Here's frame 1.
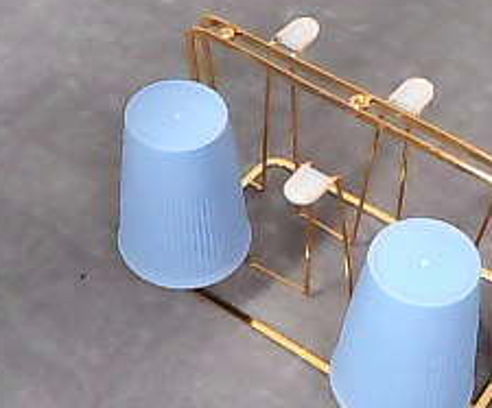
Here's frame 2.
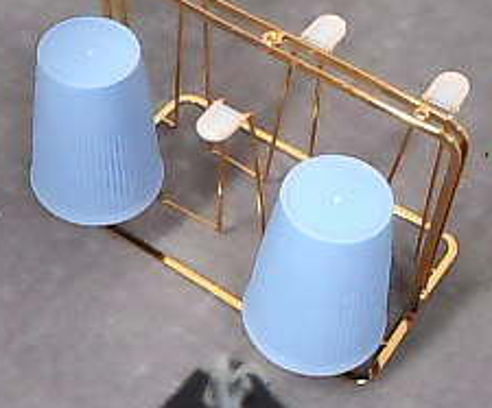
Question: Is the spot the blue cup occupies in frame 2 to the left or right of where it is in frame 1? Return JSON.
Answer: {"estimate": "left"}

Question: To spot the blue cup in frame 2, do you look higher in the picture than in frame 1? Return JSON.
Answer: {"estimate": "yes"}

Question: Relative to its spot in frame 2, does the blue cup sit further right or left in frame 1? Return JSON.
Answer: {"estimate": "right"}

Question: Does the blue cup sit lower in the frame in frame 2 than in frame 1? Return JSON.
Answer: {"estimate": "no"}

